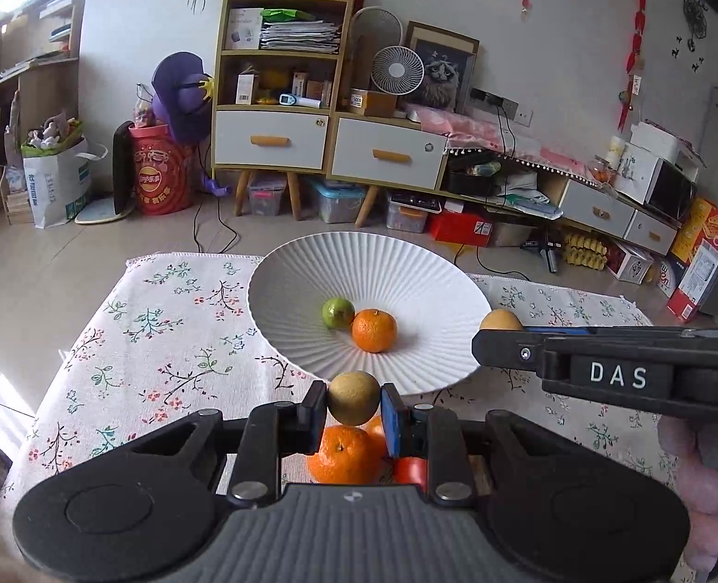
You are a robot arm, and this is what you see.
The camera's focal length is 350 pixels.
So which is further, the spot at pixel x=339, y=206 or the spot at pixel x=313, y=16? Reply in plain English.
It would be the spot at pixel x=339, y=206.
whether the spot at pixel x=633, y=278 is farther from the viewer than the spot at pixel x=564, y=379
Yes or no?
Yes.
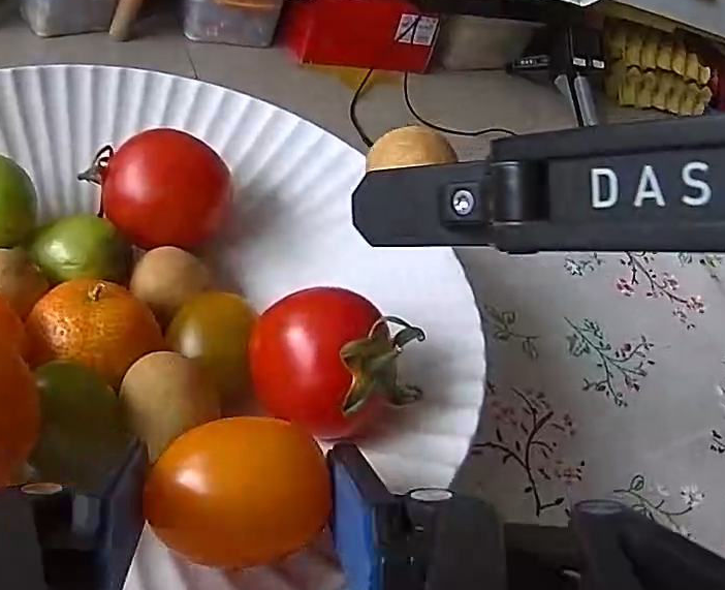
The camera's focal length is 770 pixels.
So which is further, the spot at pixel x=107, y=82 or the spot at pixel x=462, y=343? Reply in plain English.
It would be the spot at pixel x=107, y=82.
whether the spot at pixel x=116, y=511 is farther from the viewer than the spot at pixel x=9, y=189
Yes or no?
No.
